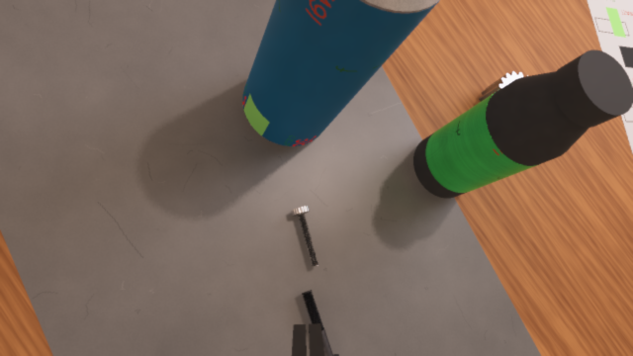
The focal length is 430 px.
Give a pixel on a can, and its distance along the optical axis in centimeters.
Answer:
(320, 61), 16.7 centimeters

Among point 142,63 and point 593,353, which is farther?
point 593,353

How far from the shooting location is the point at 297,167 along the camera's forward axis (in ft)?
0.83

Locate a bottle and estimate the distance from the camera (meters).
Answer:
(523, 125), 0.199 meters

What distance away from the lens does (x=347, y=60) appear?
164 mm

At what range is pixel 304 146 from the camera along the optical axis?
0.847 ft

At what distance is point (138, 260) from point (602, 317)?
0.979 feet

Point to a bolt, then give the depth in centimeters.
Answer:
(316, 318), 22.4 centimeters

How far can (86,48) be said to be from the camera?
0.764 ft

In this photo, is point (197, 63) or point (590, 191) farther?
point (590, 191)

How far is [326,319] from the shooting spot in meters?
0.23

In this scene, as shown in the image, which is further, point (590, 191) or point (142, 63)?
point (590, 191)

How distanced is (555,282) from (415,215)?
111mm

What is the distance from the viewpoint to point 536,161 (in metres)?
0.21

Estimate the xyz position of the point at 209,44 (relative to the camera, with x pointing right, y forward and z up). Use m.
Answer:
(-0.064, 0.257, 0.079)

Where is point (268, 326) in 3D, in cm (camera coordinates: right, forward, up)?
(-2.5, 22.3, -7.7)

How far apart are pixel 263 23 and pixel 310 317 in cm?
17.9

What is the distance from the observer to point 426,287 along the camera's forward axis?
25.8 centimetres

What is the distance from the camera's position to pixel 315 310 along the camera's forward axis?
225 mm
